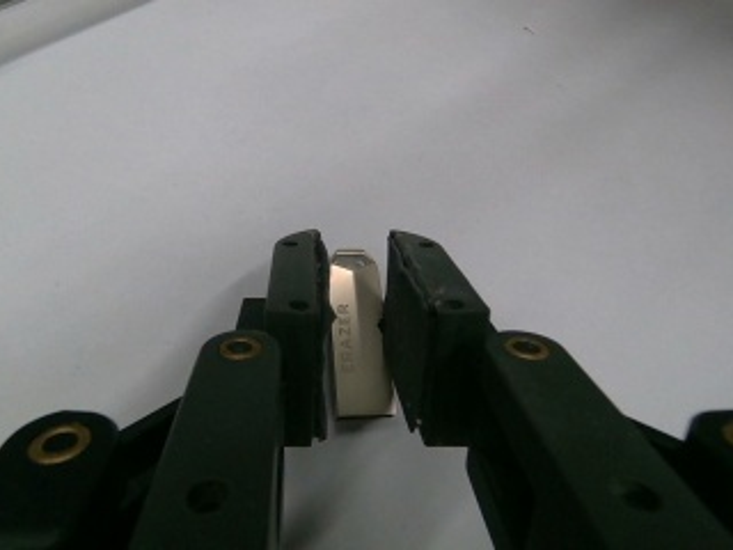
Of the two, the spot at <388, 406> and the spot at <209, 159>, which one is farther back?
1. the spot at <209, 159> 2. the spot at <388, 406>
1

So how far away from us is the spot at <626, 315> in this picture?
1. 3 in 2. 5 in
2

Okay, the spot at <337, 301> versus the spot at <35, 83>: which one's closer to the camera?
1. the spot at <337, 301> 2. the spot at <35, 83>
1

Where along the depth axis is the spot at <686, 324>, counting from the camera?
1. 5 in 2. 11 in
1

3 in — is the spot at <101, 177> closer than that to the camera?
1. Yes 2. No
2

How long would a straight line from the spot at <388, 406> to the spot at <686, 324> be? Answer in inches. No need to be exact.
3 in

